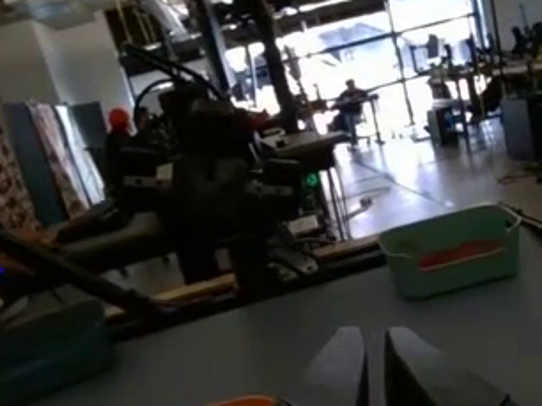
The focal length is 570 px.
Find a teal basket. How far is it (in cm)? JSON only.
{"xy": [479, 238], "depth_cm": 71.4}
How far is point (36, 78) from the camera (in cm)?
459.0
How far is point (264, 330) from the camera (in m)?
0.669
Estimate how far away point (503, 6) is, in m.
4.975
